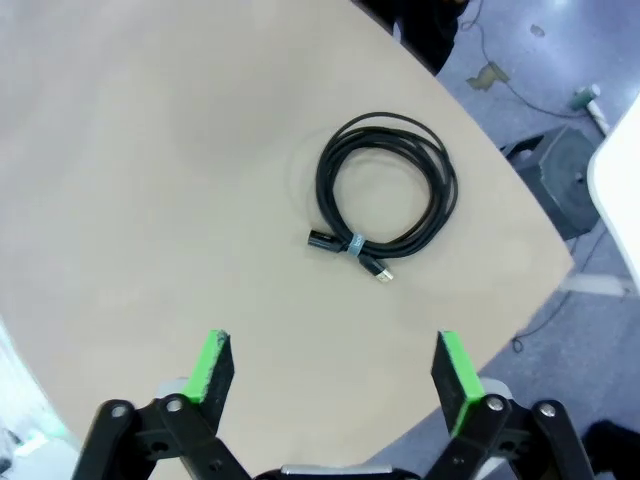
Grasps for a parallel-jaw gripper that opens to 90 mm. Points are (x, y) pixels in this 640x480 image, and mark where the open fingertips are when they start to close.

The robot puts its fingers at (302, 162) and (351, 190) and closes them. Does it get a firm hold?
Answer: Yes

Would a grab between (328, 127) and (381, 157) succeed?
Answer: Yes

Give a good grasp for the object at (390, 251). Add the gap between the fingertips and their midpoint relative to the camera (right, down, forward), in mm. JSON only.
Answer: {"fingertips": [[409, 221], [436, 247]], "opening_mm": 37, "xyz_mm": [99, -13, 342]}

